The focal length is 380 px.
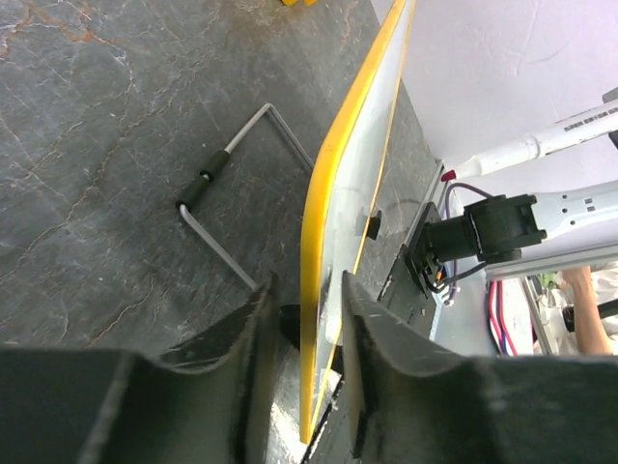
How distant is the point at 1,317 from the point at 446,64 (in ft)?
2.54

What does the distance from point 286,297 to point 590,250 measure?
2.503 ft

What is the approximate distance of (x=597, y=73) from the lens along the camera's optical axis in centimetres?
65.1

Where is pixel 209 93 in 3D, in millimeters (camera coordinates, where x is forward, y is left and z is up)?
(277, 78, 102)

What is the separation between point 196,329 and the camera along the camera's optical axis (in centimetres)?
21.9

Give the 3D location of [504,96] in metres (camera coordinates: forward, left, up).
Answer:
(0.714, -0.361, 0.260)

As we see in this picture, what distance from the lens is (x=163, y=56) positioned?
0.25m

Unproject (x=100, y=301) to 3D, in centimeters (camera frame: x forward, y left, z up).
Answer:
(17.9, 10.2, -3.3)

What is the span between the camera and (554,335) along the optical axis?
4.557ft

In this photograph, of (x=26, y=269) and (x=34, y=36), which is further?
(x=34, y=36)

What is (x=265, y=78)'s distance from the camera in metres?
0.34

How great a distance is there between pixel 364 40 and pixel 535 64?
1.067 ft

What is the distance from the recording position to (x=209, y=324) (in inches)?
8.92

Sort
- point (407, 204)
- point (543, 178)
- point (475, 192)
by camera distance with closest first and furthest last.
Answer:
1. point (407, 204)
2. point (543, 178)
3. point (475, 192)

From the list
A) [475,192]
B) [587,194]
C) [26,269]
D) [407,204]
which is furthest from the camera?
[475,192]

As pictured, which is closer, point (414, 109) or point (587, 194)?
point (587, 194)

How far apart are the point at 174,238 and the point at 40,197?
7.0 cm

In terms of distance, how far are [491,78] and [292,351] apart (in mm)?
670

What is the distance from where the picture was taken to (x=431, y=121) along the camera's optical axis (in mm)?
780

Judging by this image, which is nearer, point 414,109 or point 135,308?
point 135,308

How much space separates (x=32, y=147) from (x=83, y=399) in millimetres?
186

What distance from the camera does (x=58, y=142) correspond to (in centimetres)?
18.1

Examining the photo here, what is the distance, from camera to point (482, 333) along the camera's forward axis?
2.442ft
